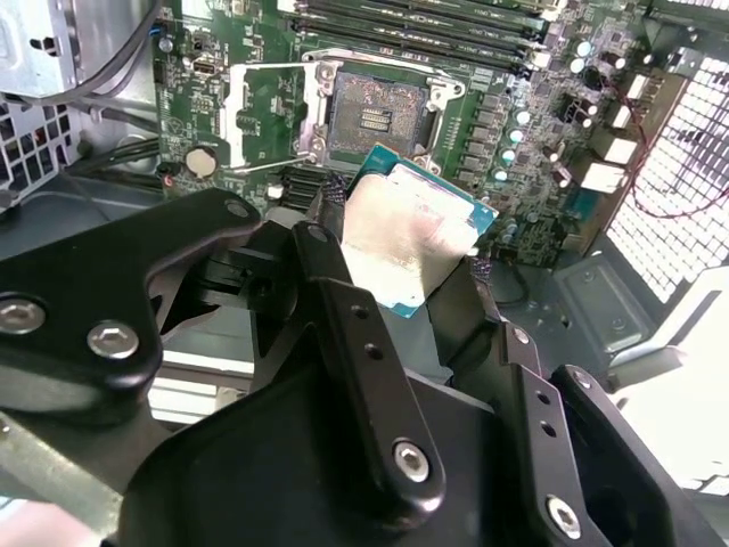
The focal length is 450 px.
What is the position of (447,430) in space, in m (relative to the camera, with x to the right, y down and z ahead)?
(0.015, 0.028, 0.079)

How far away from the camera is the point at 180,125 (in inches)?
11.86

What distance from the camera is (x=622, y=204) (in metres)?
0.289

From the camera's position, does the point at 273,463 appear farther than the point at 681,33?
No

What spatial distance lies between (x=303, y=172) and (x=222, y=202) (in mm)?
220

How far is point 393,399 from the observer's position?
0.233 ft

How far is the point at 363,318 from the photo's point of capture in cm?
8.7

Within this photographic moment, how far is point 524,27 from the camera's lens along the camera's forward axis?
0.259 meters

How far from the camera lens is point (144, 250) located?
0.081 meters

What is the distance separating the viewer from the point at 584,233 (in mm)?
319

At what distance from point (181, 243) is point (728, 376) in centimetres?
26.4

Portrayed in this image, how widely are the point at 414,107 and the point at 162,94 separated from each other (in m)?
0.163

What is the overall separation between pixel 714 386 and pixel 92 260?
0.277 meters

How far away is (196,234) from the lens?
0.296ft

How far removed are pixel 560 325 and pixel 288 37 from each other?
243 mm

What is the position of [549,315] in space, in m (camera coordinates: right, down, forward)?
(0.123, 0.029, 0.298)

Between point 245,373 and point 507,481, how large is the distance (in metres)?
0.168

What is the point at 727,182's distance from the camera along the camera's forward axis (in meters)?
0.212

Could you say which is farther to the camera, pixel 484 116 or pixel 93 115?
pixel 93 115

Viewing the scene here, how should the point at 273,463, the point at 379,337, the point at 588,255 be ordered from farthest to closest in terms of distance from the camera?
the point at 588,255
the point at 379,337
the point at 273,463

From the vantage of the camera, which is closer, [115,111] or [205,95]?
[205,95]

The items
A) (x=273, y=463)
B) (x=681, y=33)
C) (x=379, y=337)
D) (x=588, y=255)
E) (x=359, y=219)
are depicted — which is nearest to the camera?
(x=273, y=463)

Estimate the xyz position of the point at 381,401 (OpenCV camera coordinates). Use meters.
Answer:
(0.003, 0.020, 0.069)
